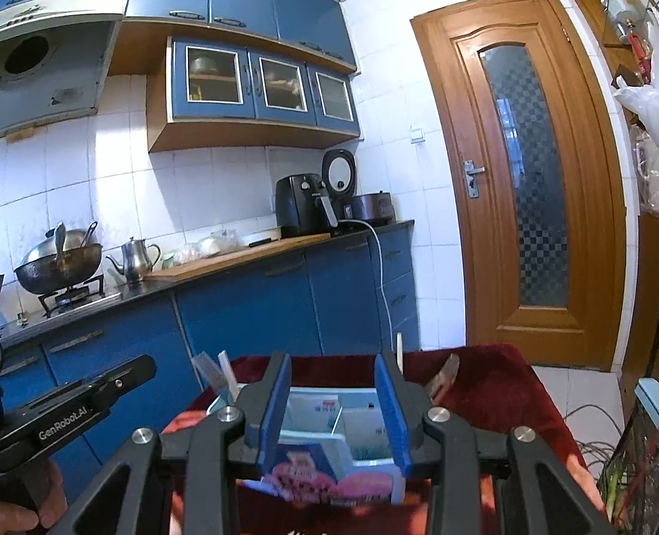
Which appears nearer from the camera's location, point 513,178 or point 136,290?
point 136,290

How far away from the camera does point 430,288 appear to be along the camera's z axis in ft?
5.115

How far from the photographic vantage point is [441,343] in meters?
1.582

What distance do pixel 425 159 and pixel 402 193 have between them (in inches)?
9.22

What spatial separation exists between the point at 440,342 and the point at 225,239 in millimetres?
1273

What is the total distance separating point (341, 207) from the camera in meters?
1.494

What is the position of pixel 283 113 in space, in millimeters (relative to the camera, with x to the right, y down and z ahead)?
(-202, -685, 1178)

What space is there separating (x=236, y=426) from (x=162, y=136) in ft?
3.901

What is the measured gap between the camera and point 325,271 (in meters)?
1.082

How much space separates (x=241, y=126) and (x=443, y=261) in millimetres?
1172

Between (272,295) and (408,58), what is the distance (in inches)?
55.93

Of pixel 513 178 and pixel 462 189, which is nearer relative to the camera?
pixel 513 178

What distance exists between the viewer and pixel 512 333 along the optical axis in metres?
1.247

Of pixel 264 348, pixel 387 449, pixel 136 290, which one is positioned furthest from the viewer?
pixel 264 348

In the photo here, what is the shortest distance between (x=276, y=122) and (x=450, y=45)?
0.975 meters

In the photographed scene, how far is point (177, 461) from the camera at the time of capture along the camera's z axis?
2.38 inches

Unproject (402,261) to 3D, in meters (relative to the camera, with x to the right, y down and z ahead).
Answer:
(0.381, -0.034, 1.508)

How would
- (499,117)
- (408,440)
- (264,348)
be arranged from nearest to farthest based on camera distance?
(408,440) < (264,348) < (499,117)

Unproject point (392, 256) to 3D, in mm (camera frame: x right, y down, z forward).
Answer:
(306, -56, 1428)

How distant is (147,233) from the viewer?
3.423ft

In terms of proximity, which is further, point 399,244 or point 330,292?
point 399,244

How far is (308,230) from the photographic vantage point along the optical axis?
1276mm

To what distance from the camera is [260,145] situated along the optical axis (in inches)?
56.37
